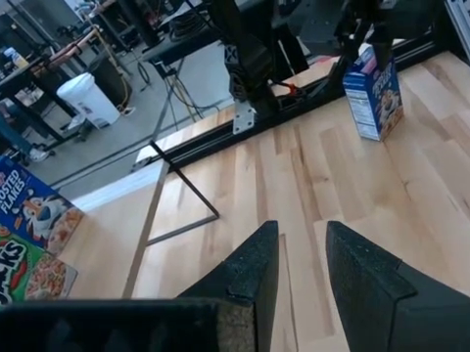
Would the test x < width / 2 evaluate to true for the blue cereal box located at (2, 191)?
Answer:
yes
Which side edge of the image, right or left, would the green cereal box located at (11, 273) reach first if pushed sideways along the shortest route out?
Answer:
left
